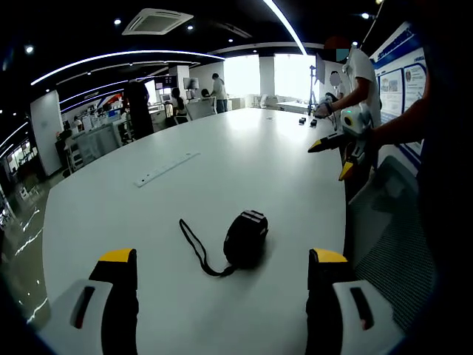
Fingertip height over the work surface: 0.138 meters
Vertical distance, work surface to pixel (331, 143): 0.139 meters
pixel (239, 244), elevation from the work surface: 0.059 meters
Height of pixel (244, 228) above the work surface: 0.076 meters
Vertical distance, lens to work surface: 0.250 meters
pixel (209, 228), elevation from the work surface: 0.000 meters
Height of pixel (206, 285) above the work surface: 0.000 meters
